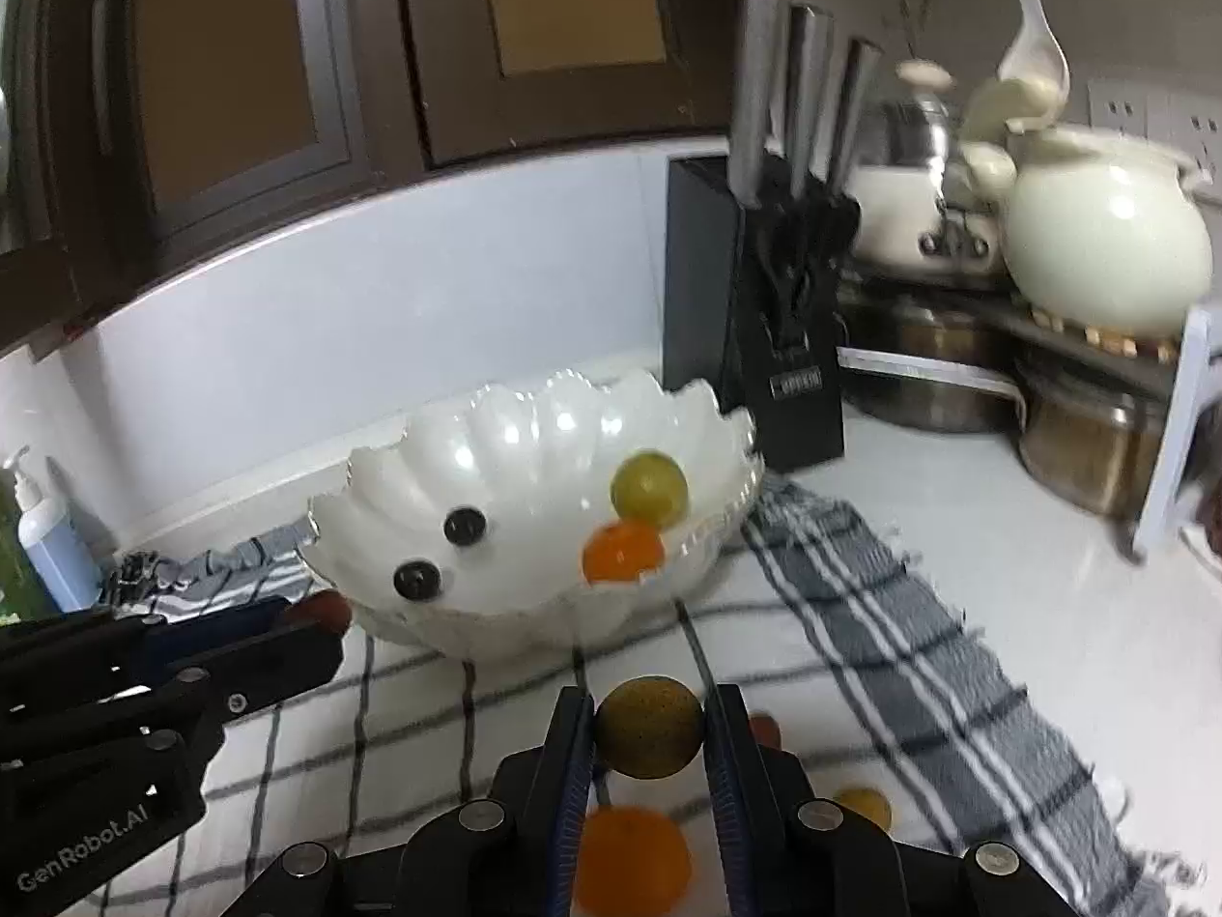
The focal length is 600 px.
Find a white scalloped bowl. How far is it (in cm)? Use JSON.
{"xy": [534, 459], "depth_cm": 45.3}
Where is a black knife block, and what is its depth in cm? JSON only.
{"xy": [717, 329], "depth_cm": 37.8}
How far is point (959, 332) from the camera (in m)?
0.396
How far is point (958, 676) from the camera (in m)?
0.251
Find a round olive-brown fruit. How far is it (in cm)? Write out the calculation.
Pixel: (652, 716)
Edge pixels: (649, 676), (649, 779)
Span in pixels = 779 − 676 = 103 px
Real span ≈ 2.1 cm
Depth = focal length × real span ÷ span in pixels = 600 × 2.1 ÷ 103 = 12.2 cm
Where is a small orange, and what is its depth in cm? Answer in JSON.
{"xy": [637, 865], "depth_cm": 17.5}
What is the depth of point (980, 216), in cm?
35.3
